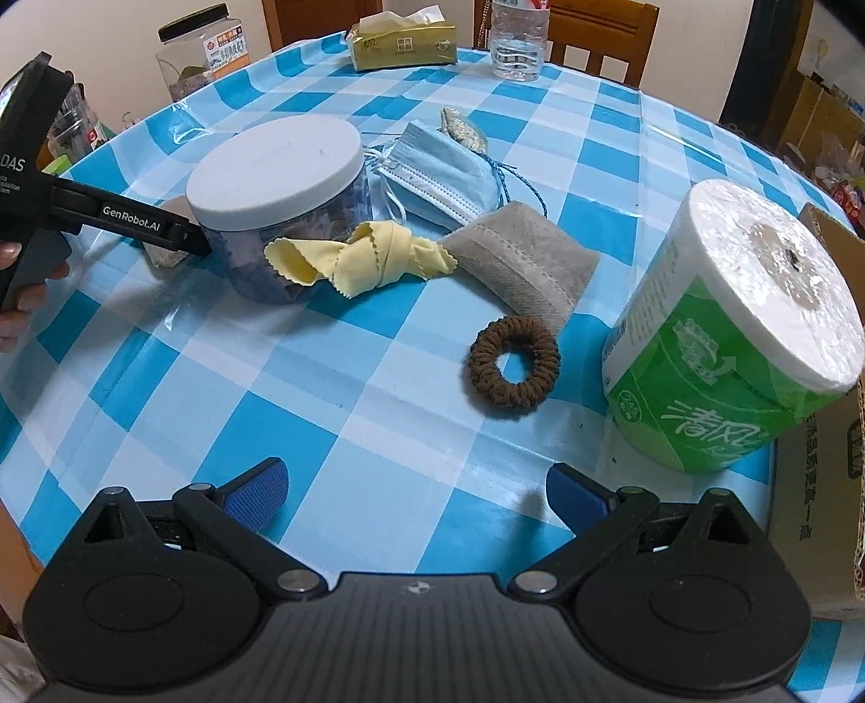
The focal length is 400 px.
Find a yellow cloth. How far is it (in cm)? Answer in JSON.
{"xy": [379, 252], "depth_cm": 19.9}
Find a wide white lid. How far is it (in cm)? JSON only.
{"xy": [274, 172], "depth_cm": 17.1}
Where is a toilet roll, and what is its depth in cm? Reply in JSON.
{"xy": [737, 335], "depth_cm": 9.4}
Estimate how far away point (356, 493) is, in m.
0.166
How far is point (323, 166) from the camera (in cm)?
17.1
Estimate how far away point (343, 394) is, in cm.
19.0
